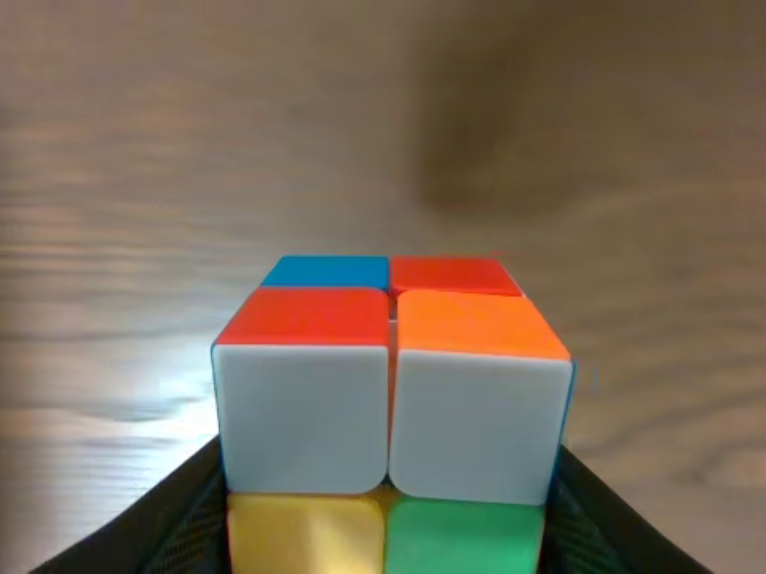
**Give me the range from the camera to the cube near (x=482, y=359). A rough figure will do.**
About 7 centimetres from the camera.

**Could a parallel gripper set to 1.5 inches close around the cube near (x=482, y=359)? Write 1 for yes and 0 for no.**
1

